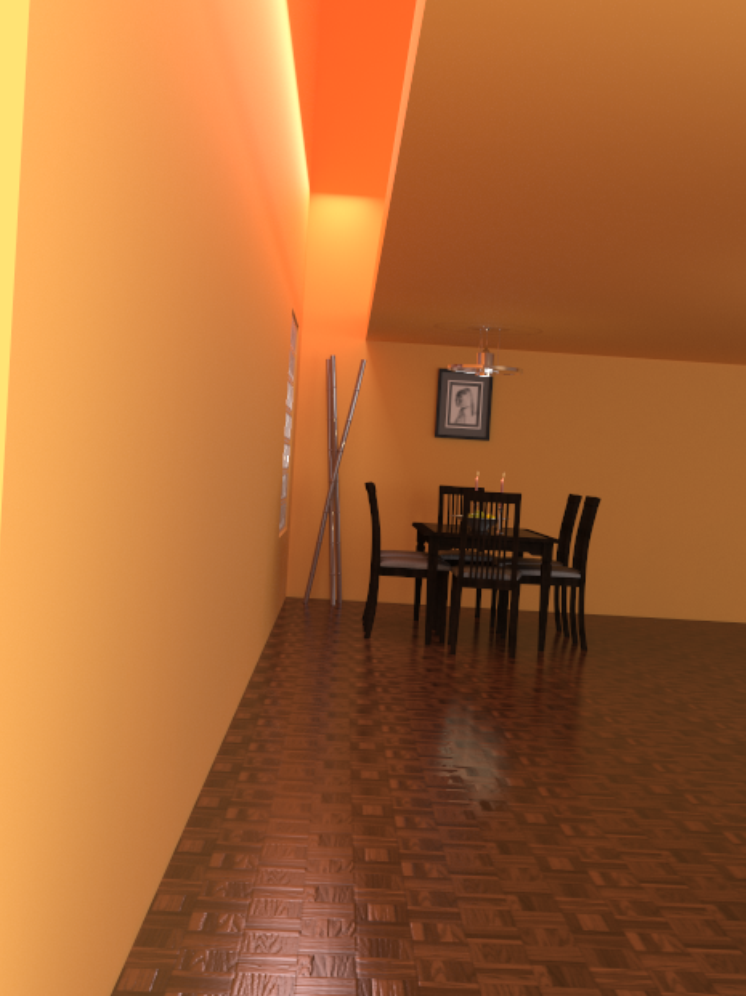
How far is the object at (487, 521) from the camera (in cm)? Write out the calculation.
Opposite edges: (447, 524), (507, 523)
Actual size ~ 32.8 cm
Size in the image = sqrt((507 - 447)**2 + (524 - 523)**2) = 60 px
Focal length ~ 1420 px
Distance from the camera = focal length * actual size / size in the image = 1420 * 32.8 / 60 = 776.3 cm
